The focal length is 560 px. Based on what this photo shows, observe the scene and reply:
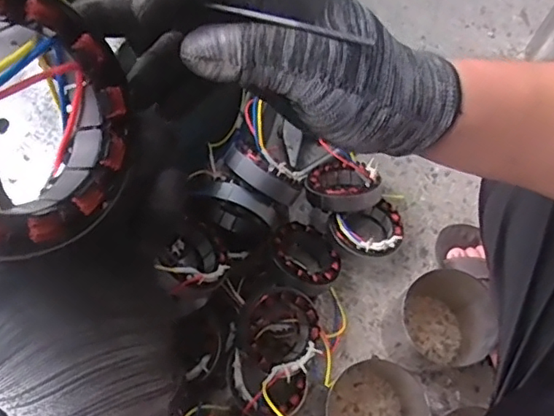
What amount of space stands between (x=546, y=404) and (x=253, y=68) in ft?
0.982

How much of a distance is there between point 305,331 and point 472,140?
518 mm

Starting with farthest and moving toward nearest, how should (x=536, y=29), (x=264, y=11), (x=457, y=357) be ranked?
1. (x=536, y=29)
2. (x=457, y=357)
3. (x=264, y=11)

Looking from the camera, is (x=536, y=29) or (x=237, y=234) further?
(x=536, y=29)

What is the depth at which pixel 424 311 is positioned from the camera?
33.78 inches

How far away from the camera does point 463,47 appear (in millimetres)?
1016

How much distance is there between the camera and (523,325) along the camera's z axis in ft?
1.642

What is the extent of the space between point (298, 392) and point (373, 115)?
590 mm

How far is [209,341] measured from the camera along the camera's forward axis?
2.464ft

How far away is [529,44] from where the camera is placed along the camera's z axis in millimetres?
1025

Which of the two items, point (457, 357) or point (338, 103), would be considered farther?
point (457, 357)

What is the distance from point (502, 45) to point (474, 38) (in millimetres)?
52

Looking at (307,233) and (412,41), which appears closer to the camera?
(307,233)

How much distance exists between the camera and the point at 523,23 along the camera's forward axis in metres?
1.025

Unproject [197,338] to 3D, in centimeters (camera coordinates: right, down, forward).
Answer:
(-11.0, 17.9, 77.0)

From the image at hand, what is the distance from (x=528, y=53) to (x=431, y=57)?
33.99 inches

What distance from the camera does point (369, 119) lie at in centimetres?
25.8

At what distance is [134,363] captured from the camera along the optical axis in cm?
25.1

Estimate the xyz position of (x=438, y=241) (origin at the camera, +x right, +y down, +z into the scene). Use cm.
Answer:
(25.1, 5.2, 86.9)

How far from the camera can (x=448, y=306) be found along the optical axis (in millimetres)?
853

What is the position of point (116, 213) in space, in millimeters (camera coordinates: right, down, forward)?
(-83, 3, 289)

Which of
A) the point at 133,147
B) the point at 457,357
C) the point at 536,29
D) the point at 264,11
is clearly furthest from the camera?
the point at 536,29

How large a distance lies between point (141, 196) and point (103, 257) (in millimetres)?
37
